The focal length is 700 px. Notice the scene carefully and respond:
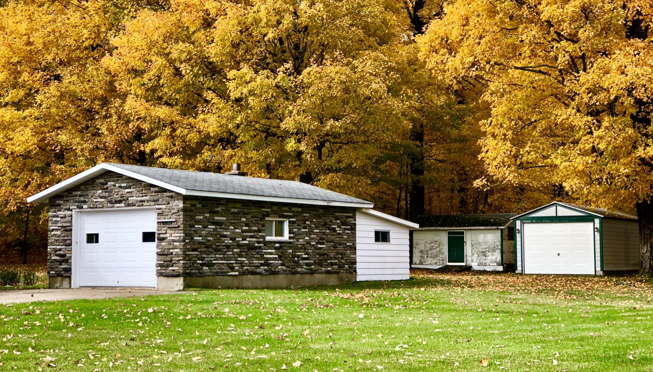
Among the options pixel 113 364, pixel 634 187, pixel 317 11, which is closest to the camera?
pixel 113 364

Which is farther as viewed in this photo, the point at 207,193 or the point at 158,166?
the point at 158,166

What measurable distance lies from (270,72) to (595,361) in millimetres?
20487

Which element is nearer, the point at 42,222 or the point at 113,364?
the point at 113,364

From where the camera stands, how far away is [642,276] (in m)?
23.9

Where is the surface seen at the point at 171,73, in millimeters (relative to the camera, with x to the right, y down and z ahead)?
(-6413, -4658, 28856)

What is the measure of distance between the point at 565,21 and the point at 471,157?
651 inches

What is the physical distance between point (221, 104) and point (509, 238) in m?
15.7

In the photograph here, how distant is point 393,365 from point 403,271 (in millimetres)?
16422

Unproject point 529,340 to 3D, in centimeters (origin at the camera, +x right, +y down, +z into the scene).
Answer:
(291, 222, 1003)

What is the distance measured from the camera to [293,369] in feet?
26.2

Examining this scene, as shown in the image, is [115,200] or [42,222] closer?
[115,200]

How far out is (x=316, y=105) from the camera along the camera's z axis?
26192mm

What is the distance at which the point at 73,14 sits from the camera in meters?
31.6

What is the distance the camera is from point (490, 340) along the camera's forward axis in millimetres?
10042

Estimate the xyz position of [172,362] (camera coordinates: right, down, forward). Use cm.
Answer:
(-182, 210, 830)

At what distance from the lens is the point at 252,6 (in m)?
29.4

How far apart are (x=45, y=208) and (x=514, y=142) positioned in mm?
20335

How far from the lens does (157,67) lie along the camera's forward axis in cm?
2847

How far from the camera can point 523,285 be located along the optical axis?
71.8 ft

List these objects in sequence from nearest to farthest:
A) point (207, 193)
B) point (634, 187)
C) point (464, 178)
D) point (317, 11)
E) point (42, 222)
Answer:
point (207, 193) < point (634, 187) < point (317, 11) < point (42, 222) < point (464, 178)

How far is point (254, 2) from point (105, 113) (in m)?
8.00

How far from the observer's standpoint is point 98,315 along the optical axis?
11931 mm
